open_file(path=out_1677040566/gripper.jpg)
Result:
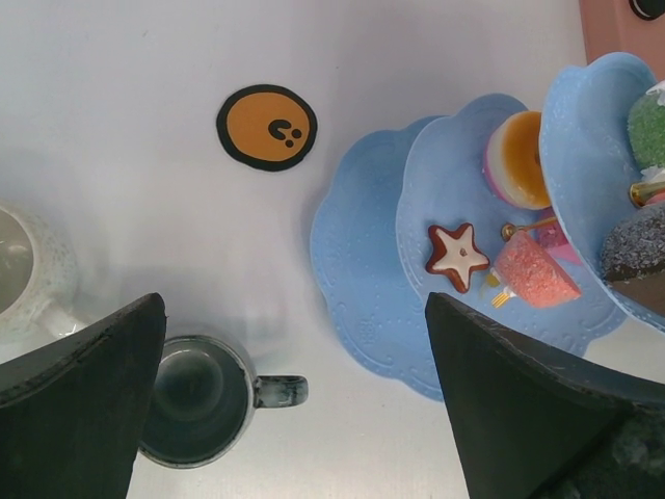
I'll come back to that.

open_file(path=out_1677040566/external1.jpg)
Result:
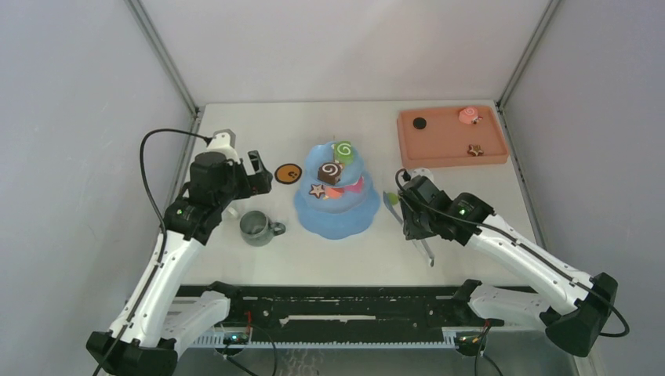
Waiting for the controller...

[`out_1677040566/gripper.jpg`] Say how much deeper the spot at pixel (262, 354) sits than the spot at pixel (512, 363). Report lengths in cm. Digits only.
27.7
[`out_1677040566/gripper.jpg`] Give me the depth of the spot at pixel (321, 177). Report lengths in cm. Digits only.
41.0
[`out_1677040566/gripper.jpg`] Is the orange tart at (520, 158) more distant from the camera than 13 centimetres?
yes
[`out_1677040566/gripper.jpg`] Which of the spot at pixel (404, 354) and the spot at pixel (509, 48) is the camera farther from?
spot at pixel (509, 48)
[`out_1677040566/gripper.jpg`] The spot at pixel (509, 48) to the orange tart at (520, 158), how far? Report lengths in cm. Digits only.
25.6
